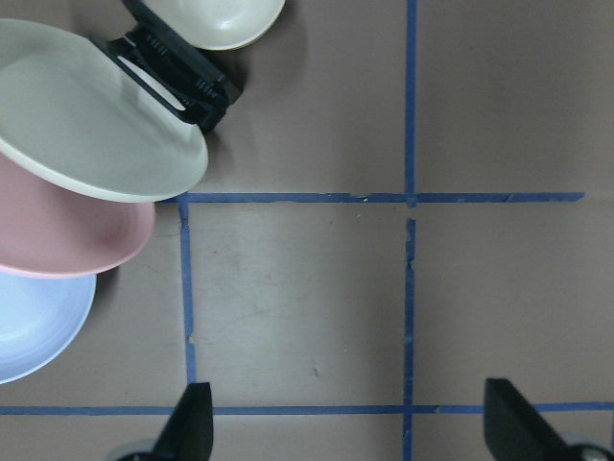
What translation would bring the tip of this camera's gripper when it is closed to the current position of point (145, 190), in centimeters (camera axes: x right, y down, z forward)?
(-13.6, -8.9, 17.5)

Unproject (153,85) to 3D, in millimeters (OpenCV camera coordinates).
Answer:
(-148, -138, 421)

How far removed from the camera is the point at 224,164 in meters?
0.466

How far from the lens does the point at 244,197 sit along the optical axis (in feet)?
1.545

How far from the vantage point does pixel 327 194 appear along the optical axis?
18.56 inches

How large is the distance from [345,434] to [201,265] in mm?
251

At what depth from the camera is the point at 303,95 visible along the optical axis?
458mm

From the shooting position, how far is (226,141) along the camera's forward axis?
46.3 centimetres

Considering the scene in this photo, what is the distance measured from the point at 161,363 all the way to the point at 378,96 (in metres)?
0.372

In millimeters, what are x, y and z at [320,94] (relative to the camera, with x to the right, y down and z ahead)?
(12, -142, 458)

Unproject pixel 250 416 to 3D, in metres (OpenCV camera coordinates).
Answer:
(-0.066, 0.208, 0.503)

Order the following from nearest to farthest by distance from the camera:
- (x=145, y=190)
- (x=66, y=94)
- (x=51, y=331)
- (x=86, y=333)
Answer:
(x=145, y=190) → (x=66, y=94) → (x=51, y=331) → (x=86, y=333)

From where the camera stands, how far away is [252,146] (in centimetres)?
46.4

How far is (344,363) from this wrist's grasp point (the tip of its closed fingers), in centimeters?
34.8

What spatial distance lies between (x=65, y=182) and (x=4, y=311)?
240 millimetres

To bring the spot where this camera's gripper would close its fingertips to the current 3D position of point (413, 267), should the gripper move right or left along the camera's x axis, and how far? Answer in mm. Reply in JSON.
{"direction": "right", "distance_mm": 100}

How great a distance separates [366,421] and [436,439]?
0.275 ft

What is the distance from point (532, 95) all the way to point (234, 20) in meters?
0.316

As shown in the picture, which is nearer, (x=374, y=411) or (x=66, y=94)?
(x=66, y=94)

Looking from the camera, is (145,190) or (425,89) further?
(425,89)

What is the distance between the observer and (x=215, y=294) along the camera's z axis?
48.4cm

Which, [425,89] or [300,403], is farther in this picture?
[300,403]

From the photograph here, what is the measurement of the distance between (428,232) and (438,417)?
0.212 meters

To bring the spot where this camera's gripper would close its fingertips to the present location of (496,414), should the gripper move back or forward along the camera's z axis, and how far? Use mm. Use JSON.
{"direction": "back", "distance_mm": 24}

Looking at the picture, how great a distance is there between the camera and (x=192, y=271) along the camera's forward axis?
0.481 metres

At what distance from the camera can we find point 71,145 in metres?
0.341

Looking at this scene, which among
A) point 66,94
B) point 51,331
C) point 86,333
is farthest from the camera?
point 86,333
